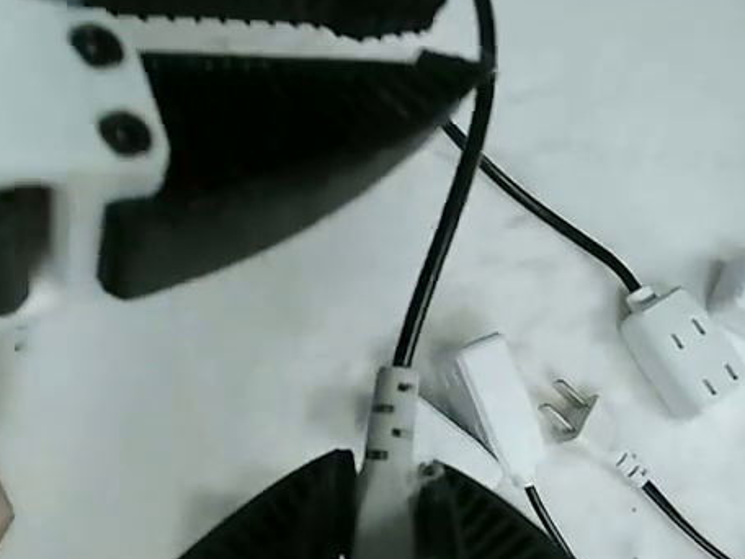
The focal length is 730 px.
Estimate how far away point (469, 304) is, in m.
0.298
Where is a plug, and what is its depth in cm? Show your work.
Location: (685, 353)
Endpoints: (639, 289), (716, 400)
Apparent span = √((716 − 639)² + (400 − 289)²) = 135 px
True span ≈ 5.4 cm
Depth = focal length × true span ÷ apparent span = 730 × 5.4 ÷ 135 = 29.2 cm
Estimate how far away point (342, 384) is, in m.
0.280
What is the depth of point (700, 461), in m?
0.302
